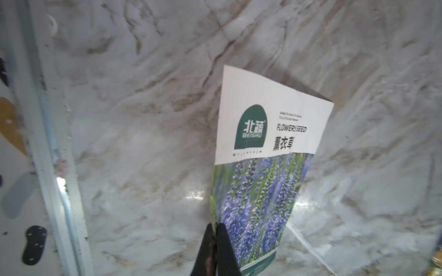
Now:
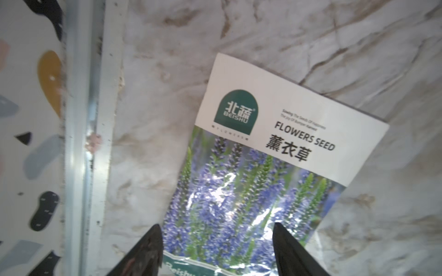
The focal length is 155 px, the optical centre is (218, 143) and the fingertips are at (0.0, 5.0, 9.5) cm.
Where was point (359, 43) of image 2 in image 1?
[241, 34]
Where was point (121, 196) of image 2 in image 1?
[96, 206]
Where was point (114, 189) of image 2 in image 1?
[89, 201]
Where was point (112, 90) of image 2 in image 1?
[62, 118]
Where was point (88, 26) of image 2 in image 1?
[26, 68]
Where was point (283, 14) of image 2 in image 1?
[178, 26]
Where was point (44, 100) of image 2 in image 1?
[6, 143]
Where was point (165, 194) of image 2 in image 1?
[133, 193]
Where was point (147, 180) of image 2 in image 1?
[115, 186]
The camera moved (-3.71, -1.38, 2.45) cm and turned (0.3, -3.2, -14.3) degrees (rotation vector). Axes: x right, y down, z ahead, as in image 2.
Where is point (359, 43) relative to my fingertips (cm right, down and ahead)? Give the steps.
In image 1: (241, 34)
Lens distortion: small
With the camera's turn undone = (241, 34) rotated by (-0.3, 3.2, 14.3) degrees = (276, 44)
Parallax in x = 276 - 359 = -83 px
Pixels from centre = 276 - 218 = 58 px
Depth = (focal length * move right - pixels from centre * move ahead) / parallax = (155 * (-3.71) - 58 * 2.45) / (-83) = (-575.05 - 142.1) / (-83) = -717.15 / (-83) = 8.6 cm
Right of the camera ≈ 7.8 cm
Down from the camera ≈ -5.2 cm
From the fingertips = (right, down, depth) - fingertips = (7.8, -5.2, 8.6) - (0.0, 5.0, 9.5) = (7.8, -10.2, -0.9) cm
Would closing now pinch that exact spot? no
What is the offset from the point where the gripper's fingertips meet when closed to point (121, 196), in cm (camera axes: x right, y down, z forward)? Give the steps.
In image 1: (96, 206)
Lens distortion: small
With the camera's turn undone = (96, 206) rotated by (-0.3, 3.2, 14.3) degrees = (98, 174)
Parallax in x = 98 - 121 = -23 px
Pixels from centre = 98 - 218 = -120 px
Depth = (focal length * move right - pixels from centre * move ahead) / parallax = (155 * (-3.71) - (-120) * 2.45) / (-23) = (-575.05 - (-294)) / (-23) = -281.05 / (-23) = 12.2 cm
Right of the camera ≈ -7.6 cm
Down from the camera ≈ 3.9 cm
From the fingertips = (right, down, depth) - fingertips = (-7.6, 3.9, 12.2) - (0.0, 5.0, 9.5) = (-7.6, -1.1, 2.7) cm
Would closing now pinch that exact spot? no
